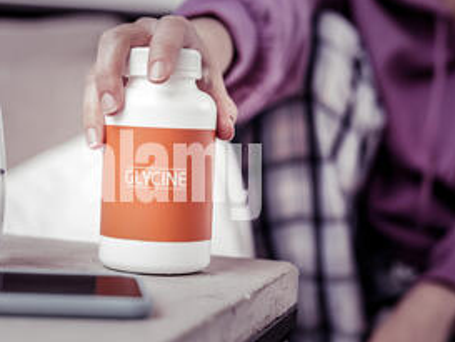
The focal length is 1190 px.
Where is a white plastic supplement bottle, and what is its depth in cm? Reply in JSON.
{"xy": [159, 172], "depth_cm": 65.7}
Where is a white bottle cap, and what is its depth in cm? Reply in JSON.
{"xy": [182, 64], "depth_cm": 65.3}
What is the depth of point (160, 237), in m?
0.663
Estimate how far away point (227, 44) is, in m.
0.933
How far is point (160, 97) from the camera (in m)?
0.651
